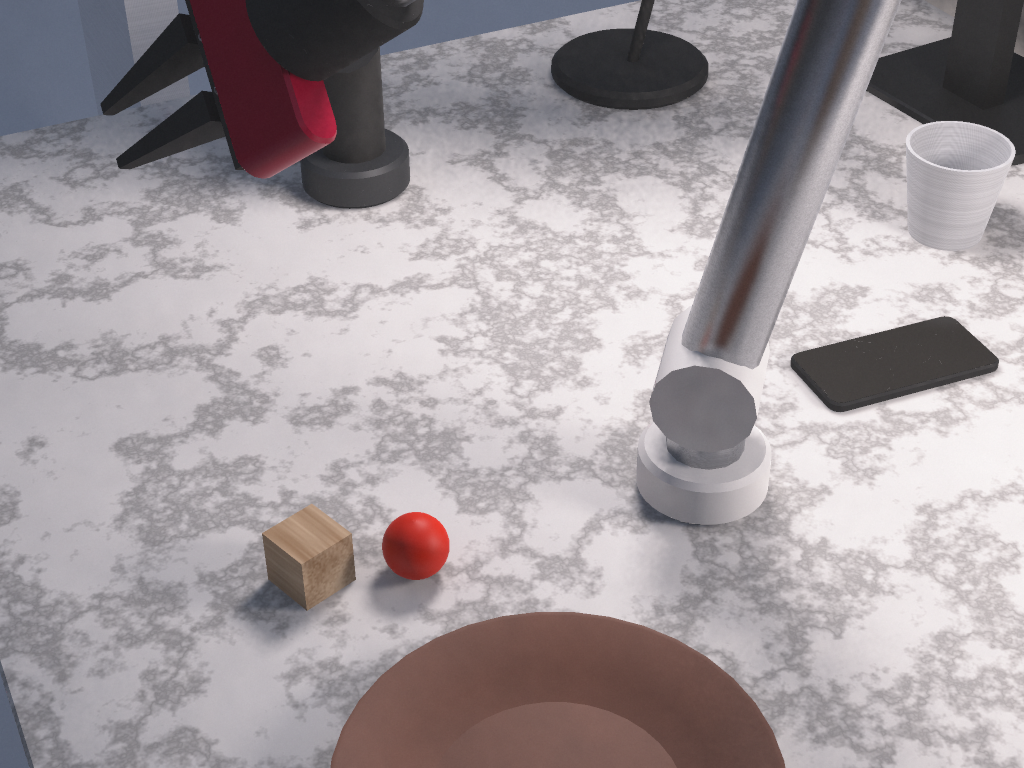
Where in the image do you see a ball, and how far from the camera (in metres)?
(415,545), 0.959 metres

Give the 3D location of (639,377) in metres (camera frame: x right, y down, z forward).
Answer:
(0.093, -0.005, 1.153)

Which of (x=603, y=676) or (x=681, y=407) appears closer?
(x=603, y=676)

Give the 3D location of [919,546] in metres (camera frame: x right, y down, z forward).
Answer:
(0.260, 0.104, 1.007)

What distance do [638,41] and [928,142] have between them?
1.105 ft

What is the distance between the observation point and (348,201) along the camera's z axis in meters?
1.340

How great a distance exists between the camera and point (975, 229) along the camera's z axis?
1.277m

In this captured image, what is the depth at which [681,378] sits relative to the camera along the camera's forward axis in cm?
96.4

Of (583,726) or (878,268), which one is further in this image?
(878,268)

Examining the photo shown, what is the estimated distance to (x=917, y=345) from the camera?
116.9 centimetres

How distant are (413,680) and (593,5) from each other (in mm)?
2960

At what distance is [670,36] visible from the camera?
62.16 inches

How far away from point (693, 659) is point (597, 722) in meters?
0.066

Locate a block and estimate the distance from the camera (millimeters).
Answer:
(309, 556), 947 millimeters

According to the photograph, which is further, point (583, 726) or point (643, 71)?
point (643, 71)

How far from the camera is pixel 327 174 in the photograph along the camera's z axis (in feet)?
4.366

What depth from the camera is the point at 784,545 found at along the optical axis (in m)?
1.009

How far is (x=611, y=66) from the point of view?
1525mm

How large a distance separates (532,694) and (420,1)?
0.398m
